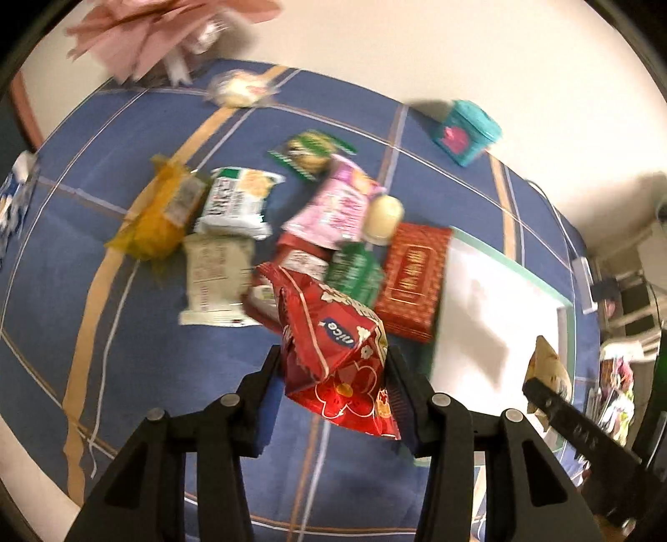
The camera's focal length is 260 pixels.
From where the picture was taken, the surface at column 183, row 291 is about 7.5 in away.
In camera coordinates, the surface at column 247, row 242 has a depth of 8.2 in.
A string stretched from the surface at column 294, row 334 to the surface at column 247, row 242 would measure 5.6 in.
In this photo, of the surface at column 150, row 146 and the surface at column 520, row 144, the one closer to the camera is the surface at column 150, row 146.
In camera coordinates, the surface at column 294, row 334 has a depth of 3.6 in.
